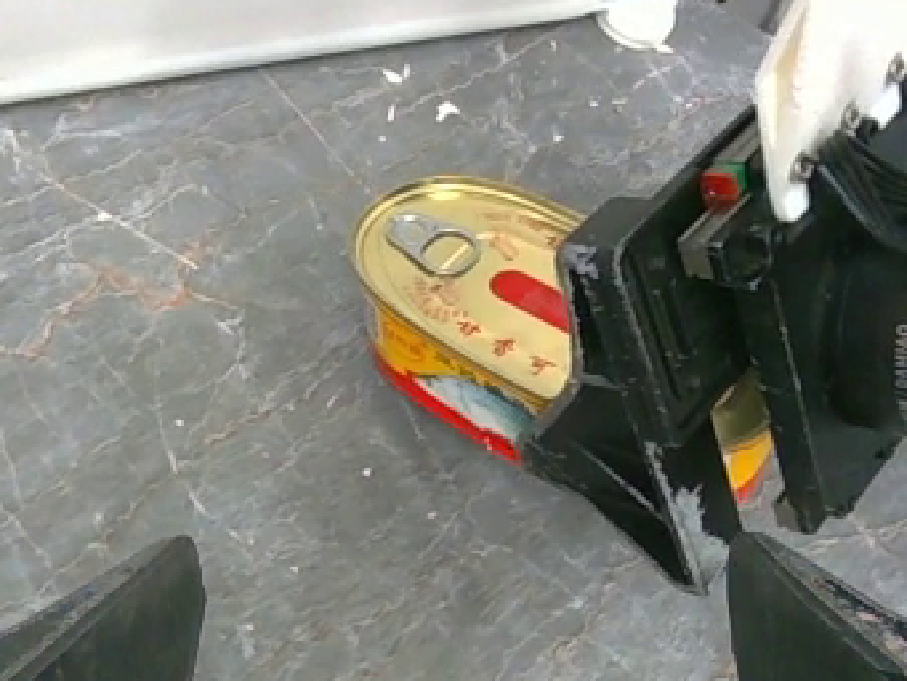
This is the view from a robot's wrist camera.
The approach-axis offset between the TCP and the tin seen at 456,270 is 6.6 inches.
